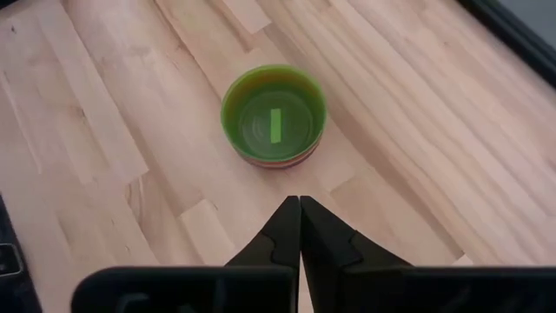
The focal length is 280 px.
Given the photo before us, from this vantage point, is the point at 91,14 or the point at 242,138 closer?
the point at 242,138

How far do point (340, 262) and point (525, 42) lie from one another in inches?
20.40

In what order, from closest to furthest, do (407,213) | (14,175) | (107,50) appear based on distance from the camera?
(407,213) < (14,175) < (107,50)

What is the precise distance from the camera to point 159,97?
1.379 feet

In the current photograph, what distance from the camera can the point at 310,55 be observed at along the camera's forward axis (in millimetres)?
428

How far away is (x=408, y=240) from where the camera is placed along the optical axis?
345mm

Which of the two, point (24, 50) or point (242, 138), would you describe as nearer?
point (242, 138)

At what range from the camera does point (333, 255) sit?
6.4cm

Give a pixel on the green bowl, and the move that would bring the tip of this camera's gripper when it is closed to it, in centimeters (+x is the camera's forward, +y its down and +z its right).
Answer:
[274, 117], offset (24.8, -7.0, -1.3)

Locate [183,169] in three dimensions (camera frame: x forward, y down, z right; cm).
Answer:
(38.6, 1.6, -12.7)

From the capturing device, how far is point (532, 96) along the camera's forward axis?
0.393 meters

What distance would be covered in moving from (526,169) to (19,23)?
807 millimetres

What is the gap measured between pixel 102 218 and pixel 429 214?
1.396ft

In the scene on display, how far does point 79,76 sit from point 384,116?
0.469 meters

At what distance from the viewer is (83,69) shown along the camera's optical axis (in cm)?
44.2

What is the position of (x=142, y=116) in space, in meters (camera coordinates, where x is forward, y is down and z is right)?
(0.414, -0.062, -0.198)

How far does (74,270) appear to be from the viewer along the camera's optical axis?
0.356 metres

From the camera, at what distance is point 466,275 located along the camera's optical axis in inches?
1.39
